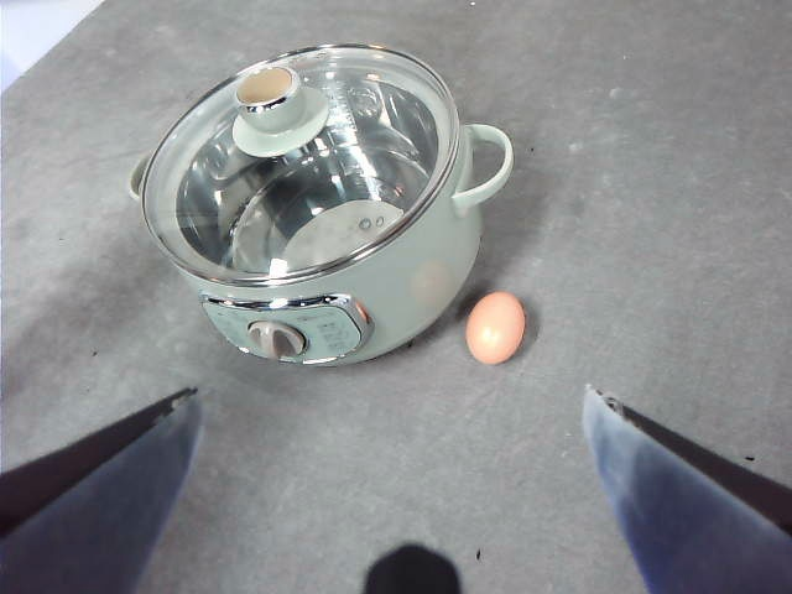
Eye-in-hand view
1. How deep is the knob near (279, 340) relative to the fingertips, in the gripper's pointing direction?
Roughly 225 millimetres ahead of the tips.
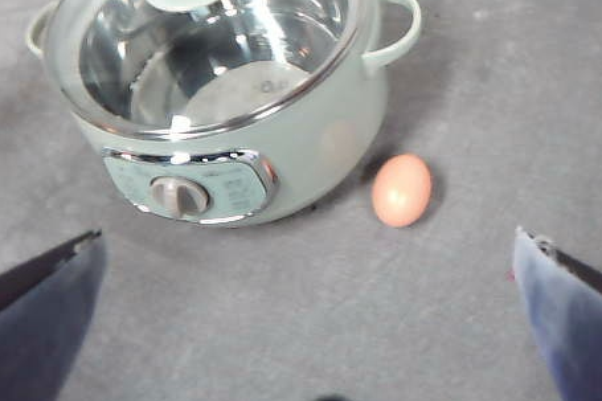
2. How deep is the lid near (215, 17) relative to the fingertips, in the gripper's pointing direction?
Roughly 407 millimetres ahead of the tips.
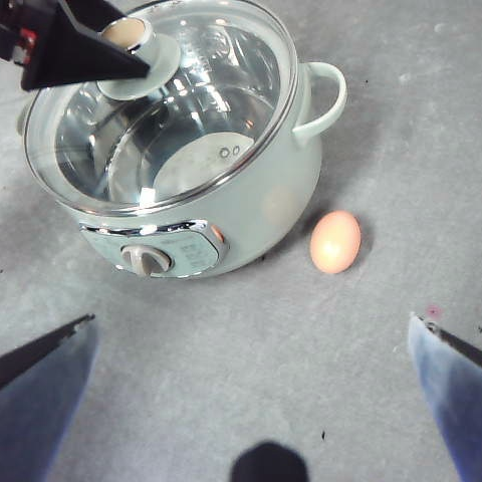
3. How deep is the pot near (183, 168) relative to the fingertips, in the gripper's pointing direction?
Roughly 361 millimetres ahead of the tips.
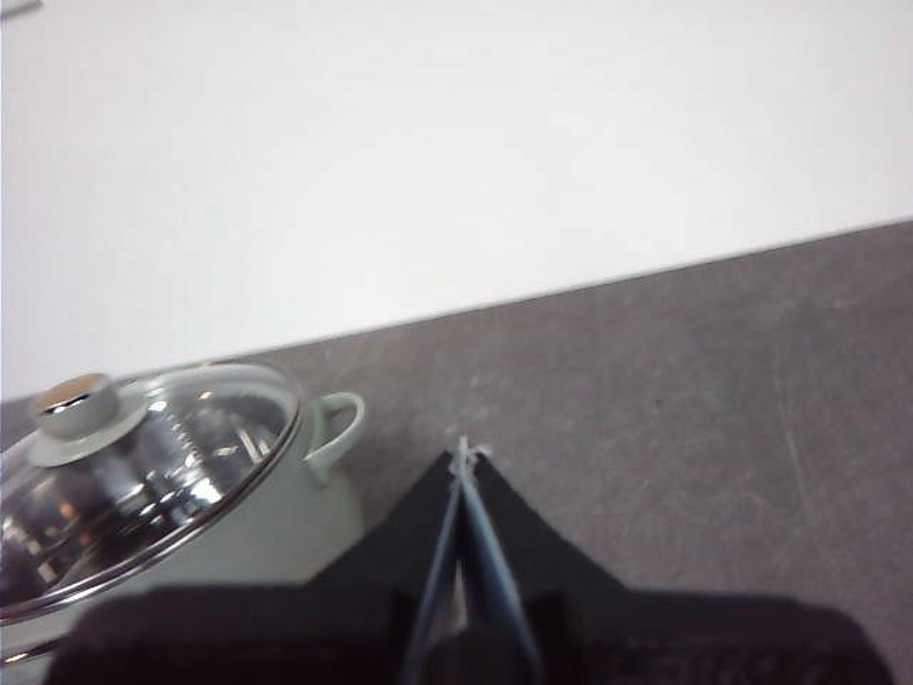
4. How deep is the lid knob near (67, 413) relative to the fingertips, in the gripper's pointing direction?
Roughly 211 millimetres ahead of the tips.
